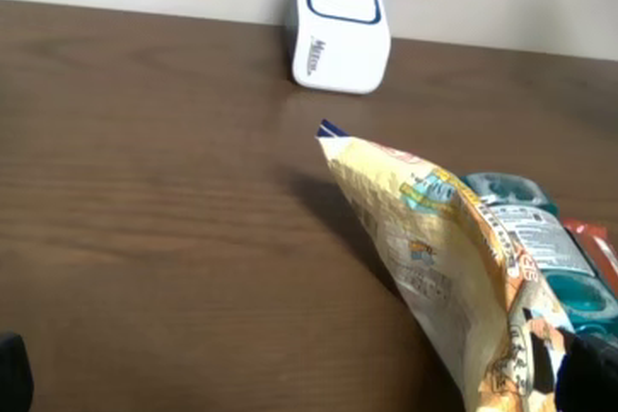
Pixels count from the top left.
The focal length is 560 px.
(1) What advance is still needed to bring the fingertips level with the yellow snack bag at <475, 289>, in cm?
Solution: 13 cm.
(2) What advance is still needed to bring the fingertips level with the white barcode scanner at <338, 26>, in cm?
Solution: 43 cm.
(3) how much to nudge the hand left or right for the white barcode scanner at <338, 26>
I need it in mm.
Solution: Right 42 mm.
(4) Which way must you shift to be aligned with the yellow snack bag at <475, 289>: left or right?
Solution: Right.
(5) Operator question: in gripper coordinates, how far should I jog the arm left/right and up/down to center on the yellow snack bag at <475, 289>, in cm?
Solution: Right 8 cm / down 8 cm.
